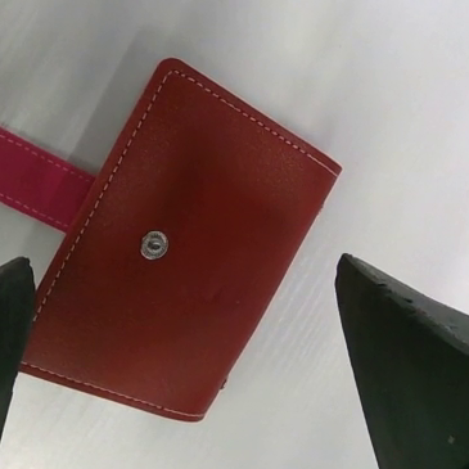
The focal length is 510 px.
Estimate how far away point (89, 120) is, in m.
0.165
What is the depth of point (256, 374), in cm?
20.4
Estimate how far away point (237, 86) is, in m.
0.178
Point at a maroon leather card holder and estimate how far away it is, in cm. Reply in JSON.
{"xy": [204, 199], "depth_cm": 16.3}
